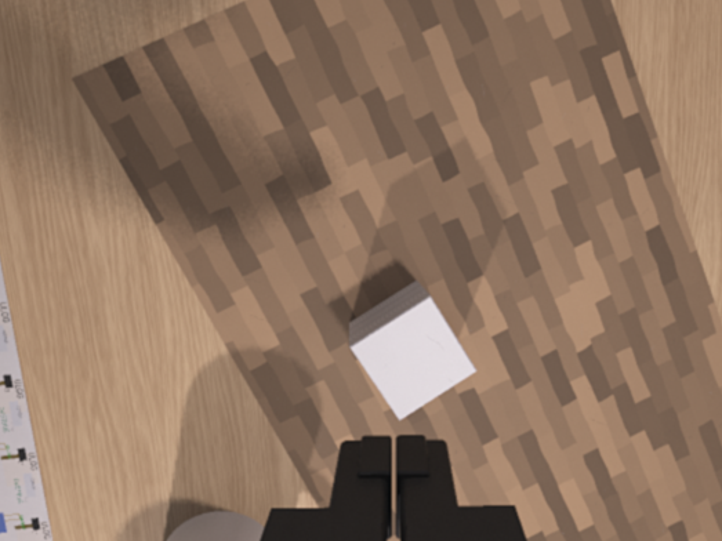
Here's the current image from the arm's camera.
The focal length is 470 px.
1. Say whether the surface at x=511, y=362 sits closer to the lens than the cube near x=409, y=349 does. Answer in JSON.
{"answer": false}
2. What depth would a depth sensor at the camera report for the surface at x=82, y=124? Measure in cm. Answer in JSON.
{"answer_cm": 31.5}
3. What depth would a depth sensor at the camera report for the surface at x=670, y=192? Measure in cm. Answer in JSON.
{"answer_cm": 32.9}
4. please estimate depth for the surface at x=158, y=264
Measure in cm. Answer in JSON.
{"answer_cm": 32.9}
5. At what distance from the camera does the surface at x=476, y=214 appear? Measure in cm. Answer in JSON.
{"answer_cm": 32.8}
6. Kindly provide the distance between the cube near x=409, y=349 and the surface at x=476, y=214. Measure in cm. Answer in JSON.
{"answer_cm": 11.3}
